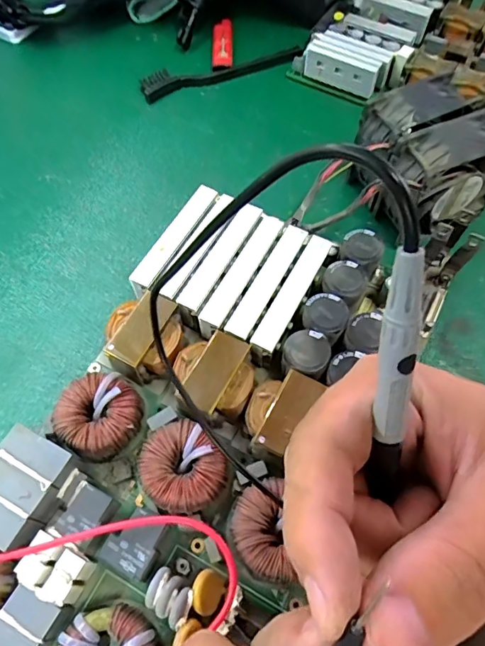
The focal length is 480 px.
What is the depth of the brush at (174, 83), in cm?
47.5
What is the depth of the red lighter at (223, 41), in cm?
50.0
